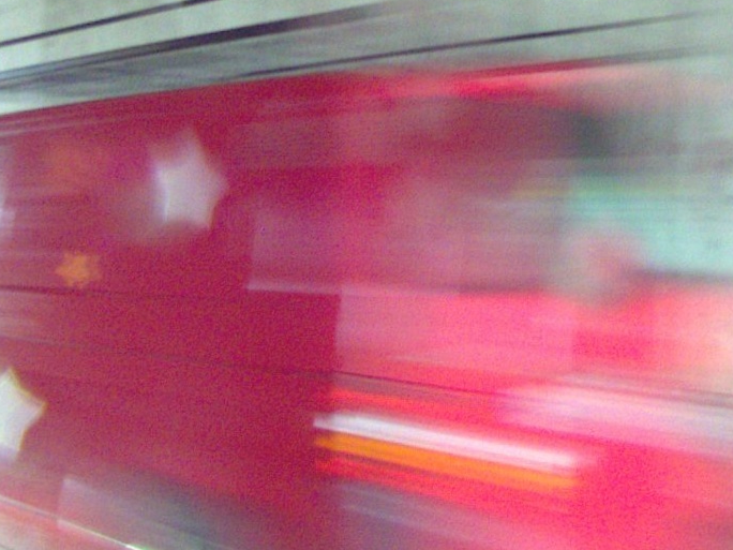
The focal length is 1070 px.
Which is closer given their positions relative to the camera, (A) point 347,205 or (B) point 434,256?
(B) point 434,256

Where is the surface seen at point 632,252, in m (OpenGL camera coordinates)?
(0.54, 0.04, -2.14)

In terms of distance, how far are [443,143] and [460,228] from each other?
0.76ft

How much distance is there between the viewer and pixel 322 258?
281 centimetres

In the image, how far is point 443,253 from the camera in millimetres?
2499

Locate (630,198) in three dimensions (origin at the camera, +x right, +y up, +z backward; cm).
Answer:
(56, 16, -220)

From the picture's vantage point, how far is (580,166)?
2.32 m

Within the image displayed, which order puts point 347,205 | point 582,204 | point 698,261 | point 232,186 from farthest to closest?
1. point 232,186
2. point 347,205
3. point 582,204
4. point 698,261

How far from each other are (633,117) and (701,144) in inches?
6.6

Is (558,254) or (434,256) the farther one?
(434,256)

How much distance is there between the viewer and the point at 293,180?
2.92 metres

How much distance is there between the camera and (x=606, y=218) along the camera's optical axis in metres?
2.25

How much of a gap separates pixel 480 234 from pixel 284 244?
0.67 m

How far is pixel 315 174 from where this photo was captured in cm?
287

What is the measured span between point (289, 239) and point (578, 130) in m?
0.90

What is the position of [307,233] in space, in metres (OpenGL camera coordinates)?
(-0.15, 0.11, -2.87)

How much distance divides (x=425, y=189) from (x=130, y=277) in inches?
46.3

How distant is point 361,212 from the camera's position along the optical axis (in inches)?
107

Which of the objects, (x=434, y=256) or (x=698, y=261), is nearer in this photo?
(x=698, y=261)

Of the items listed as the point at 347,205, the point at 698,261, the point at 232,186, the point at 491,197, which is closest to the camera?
the point at 698,261

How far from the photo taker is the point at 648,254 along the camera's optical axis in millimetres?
2133

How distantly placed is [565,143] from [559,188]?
0.10 meters

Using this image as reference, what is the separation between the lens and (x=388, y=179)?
2677mm
